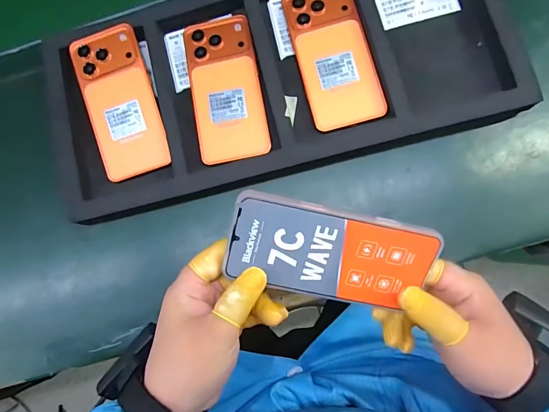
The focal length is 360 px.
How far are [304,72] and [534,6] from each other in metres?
0.255

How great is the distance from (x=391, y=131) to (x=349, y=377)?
0.864 feet

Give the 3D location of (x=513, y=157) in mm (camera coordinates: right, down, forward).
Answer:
(246, -50, 389)

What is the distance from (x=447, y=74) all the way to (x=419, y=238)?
0.654ft

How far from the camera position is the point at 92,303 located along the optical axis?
0.391 metres

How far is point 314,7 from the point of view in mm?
400

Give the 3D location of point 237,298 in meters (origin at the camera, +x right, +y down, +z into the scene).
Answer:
(-0.029, 0.070, 0.279)

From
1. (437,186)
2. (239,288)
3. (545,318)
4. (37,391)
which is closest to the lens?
(239,288)

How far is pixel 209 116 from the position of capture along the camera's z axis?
395mm

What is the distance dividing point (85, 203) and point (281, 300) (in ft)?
0.758

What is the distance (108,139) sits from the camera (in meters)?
0.391

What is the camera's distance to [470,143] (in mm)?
388

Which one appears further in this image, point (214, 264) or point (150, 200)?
point (150, 200)

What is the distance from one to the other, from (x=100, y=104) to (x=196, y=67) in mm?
115

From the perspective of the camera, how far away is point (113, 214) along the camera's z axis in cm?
37.1

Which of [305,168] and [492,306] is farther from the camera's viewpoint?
[305,168]

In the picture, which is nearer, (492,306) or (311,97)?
(492,306)

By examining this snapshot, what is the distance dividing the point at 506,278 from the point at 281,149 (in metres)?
0.991

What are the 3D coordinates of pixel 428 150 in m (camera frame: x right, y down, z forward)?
(0.158, -0.058, 0.386)

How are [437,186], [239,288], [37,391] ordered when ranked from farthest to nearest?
[37,391] > [437,186] > [239,288]

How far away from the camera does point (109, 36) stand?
393 mm

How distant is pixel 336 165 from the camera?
1.241 ft

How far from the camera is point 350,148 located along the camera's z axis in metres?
0.376
